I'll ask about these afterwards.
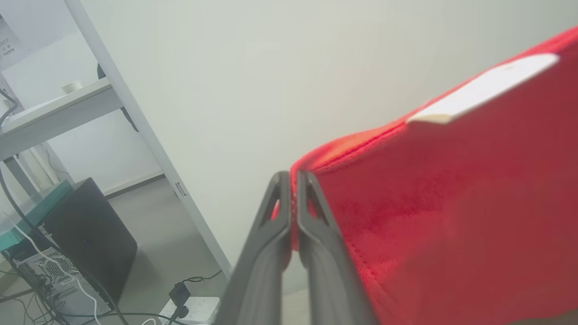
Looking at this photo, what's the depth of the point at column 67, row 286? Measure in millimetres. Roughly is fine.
~1127 millimetres.

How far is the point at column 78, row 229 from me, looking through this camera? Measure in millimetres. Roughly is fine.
~1192 millimetres.

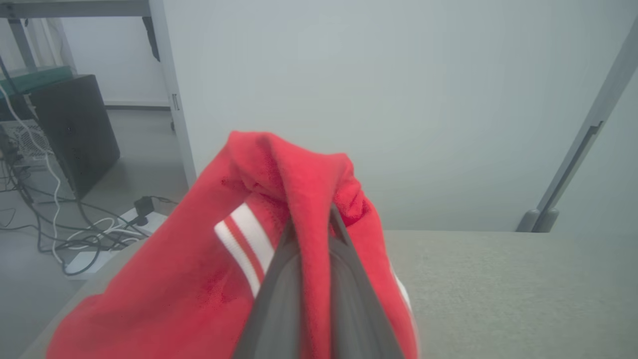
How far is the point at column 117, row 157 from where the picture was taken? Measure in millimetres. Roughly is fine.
~1416 millimetres.

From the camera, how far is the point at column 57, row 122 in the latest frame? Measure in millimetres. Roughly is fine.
~883 millimetres.

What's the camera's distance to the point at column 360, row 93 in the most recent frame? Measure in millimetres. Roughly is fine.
~512 millimetres.

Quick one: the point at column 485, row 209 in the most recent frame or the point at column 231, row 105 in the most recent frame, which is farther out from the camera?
The point at column 485, row 209 in the most recent frame.

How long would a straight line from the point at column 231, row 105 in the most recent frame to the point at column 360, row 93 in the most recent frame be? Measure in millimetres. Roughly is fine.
~272 millimetres.

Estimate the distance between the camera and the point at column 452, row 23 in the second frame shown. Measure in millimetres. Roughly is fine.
~451 millimetres.

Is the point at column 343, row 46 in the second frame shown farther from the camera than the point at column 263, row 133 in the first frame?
No.

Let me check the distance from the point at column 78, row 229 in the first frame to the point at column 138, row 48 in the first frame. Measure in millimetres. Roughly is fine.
~985 millimetres.

